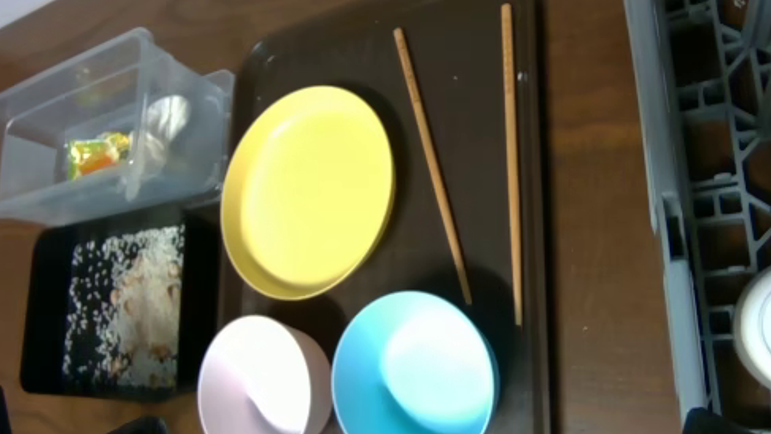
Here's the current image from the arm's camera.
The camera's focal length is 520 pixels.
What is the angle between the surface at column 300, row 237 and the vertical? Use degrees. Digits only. 90
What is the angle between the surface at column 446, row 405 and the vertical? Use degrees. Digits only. 85
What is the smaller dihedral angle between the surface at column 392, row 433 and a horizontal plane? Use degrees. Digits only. 65
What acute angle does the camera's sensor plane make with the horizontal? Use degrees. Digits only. 34
